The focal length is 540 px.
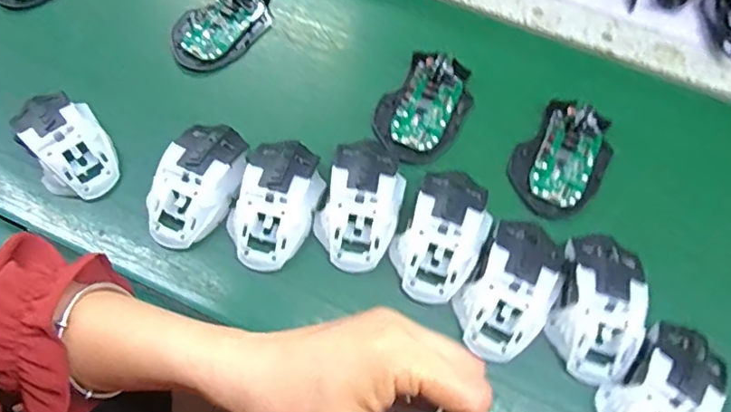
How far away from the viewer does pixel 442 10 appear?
580 millimetres

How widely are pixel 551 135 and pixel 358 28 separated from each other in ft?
0.695

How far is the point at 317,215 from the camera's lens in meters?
0.447

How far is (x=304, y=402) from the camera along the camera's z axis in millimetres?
218

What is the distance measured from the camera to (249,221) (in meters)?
0.419

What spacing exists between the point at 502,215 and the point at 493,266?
0.058 metres

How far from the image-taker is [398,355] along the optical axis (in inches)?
8.80

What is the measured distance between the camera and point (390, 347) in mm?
225

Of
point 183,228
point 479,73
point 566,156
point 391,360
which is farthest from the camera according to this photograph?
point 479,73

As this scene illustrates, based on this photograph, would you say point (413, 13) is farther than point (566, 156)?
Yes

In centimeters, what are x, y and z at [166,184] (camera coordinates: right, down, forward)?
(-16.3, -1.8, 42.1)

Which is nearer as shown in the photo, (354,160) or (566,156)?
(354,160)

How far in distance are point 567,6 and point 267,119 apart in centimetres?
33.6

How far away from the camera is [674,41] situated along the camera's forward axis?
590mm

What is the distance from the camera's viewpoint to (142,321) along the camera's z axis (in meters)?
0.271

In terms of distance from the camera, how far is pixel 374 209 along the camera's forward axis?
17.10 inches

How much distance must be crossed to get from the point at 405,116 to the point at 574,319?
0.720 ft

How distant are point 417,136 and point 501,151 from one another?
0.250 feet

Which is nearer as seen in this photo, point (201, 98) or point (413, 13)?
point (201, 98)

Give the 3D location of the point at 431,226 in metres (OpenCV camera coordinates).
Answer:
(0.049, 0.017, 0.430)

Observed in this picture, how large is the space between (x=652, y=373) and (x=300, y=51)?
40.4cm

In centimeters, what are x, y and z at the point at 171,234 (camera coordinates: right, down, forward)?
(-16.0, 2.3, 42.4)

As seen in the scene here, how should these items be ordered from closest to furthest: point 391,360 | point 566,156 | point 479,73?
1. point 391,360
2. point 566,156
3. point 479,73
